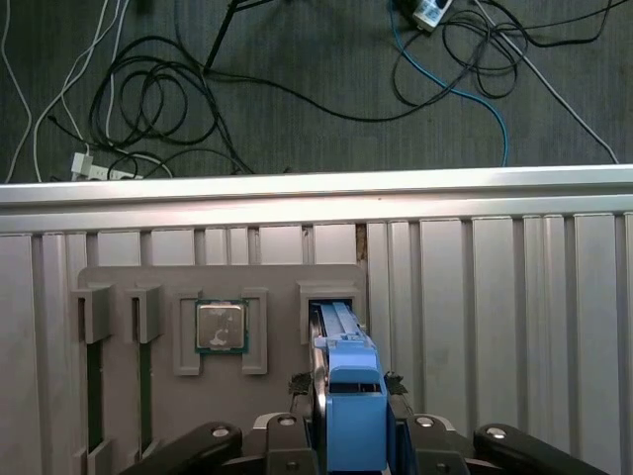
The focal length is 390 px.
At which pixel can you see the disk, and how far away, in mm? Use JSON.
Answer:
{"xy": [353, 417], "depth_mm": 127}

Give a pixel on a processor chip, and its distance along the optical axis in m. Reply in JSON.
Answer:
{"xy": [221, 327], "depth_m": 0.270}

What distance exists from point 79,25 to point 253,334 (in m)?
1.271

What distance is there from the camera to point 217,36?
1.121 meters

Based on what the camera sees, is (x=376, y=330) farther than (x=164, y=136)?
No

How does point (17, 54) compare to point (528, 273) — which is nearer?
point (528, 273)

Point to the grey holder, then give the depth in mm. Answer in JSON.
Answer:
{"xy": [267, 282], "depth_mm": 282}

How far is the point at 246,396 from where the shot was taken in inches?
11.10

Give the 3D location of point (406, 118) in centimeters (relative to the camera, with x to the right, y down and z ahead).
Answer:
(26.4, -36.0, 113.3)

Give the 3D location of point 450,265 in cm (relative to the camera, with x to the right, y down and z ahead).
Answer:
(10.1, 1.8, 29.4)

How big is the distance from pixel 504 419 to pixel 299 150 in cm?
94.0

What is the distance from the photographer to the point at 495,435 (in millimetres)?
104

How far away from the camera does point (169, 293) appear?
27.7 cm

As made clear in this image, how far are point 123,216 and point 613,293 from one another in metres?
0.376

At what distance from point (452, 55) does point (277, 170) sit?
2.012 feet

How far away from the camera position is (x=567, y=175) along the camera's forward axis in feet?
0.965

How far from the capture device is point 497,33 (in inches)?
44.81

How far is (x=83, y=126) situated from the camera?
3.681ft

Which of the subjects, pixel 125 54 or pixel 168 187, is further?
pixel 125 54

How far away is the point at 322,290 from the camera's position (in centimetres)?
25.6
